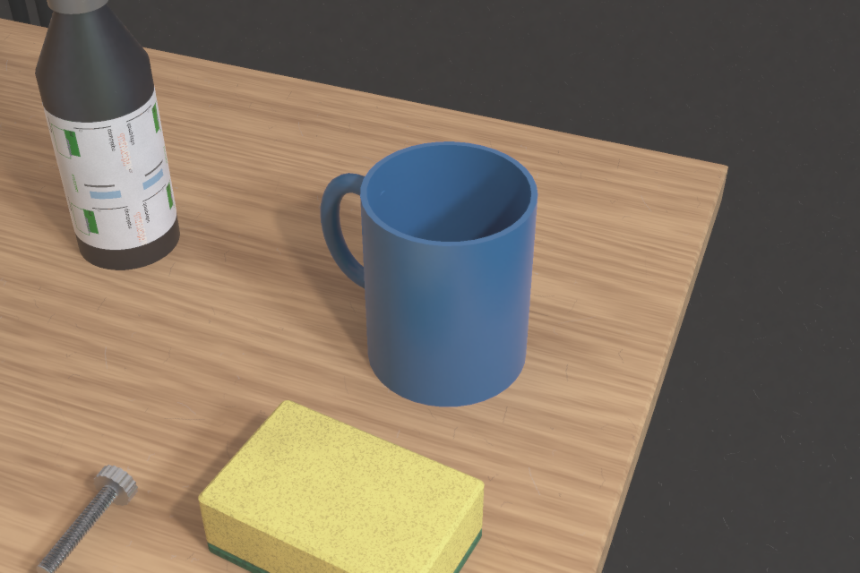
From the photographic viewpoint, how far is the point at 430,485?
49.3 centimetres

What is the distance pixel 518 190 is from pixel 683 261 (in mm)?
146

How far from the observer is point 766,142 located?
2026 millimetres

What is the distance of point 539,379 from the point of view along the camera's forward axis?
59.4cm

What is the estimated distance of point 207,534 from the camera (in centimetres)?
50.3

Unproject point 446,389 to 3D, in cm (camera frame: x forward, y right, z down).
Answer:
(57.1, 0.8, 5.0)

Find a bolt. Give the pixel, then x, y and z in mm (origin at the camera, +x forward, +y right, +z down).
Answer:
[109, 492], at (522, -143, 92)

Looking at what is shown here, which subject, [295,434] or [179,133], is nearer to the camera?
[295,434]

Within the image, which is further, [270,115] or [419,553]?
[270,115]

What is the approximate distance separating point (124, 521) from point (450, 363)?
0.166 meters

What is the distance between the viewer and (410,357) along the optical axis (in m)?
0.563

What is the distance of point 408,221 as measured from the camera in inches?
23.48

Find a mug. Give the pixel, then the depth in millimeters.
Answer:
(442, 290), 529 millimeters

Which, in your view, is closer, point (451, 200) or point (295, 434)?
point (295, 434)

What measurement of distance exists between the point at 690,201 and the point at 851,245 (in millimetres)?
1206

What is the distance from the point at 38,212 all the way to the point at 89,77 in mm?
147

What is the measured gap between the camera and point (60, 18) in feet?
1.895

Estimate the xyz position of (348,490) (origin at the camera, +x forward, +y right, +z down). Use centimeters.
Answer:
(49.1, -3.4, 8.6)

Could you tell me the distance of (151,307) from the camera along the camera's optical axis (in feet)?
2.085
